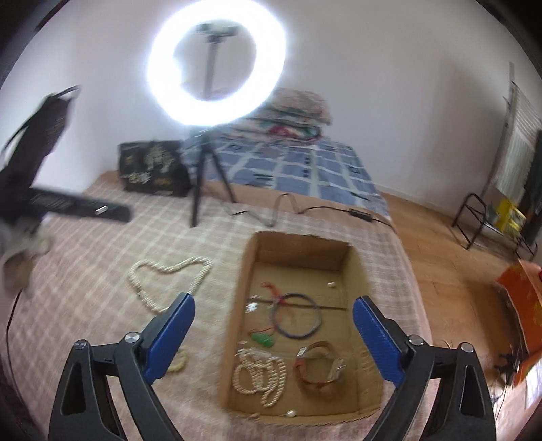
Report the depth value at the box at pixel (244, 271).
~280 mm
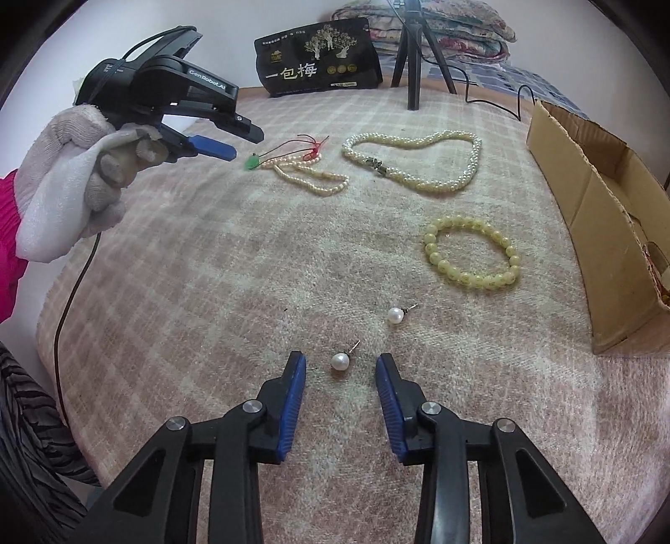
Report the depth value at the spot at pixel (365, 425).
~108 mm
